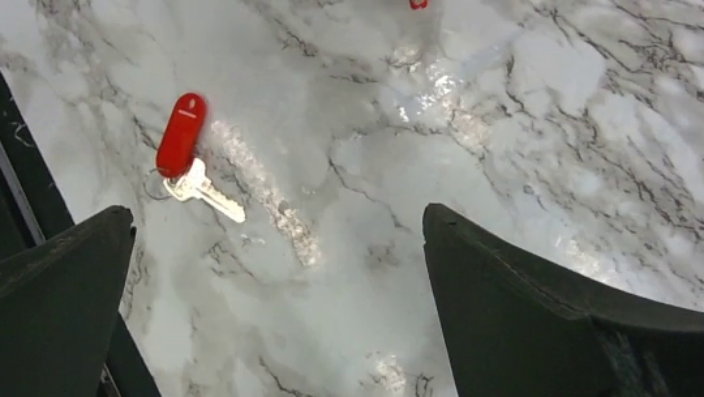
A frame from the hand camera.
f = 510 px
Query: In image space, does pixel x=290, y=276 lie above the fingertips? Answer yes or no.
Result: No
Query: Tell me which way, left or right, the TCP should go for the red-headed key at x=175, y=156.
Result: left
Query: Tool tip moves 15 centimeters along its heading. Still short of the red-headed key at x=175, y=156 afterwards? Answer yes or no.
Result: No
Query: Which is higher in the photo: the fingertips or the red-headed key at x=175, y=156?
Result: The red-headed key at x=175, y=156
